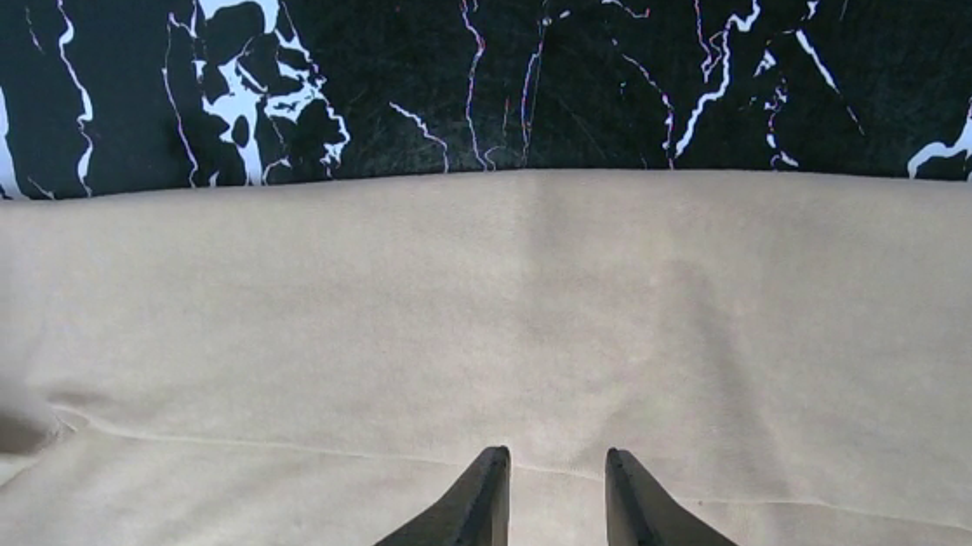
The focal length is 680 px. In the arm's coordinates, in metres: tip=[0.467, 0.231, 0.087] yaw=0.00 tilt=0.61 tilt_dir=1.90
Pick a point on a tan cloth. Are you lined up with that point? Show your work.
Tan cloth: pixel (859, 367)
Going straight down, the gripper lands at: (608, 369)
Gap right in the picture ≈ 0.075 m
Gap up in the picture ≈ 0.005 m
Picture right, in the arm's axes = (cos(yaw), sin(yaw)) = (cos(0.00), sin(0.00)) = (1.000, 0.000)
Picture up, in the arm's axes = (-sin(yaw), cos(yaw)) = (0.000, 1.000)
Move = gap right × picture right + gap up × picture up = 0.075 × (1.000, 0.000) + 0.005 × (0.000, 1.000) = (0.075, 0.005) m
Target = tip + move = (0.467, 0.231) + (0.075, 0.005) = (0.542, 0.236) m
Length of the move = √(0.075² + 0.005²) = 0.075 m
Lined up (within 0.02 m)? 0.075 ≥ 0.02, so no
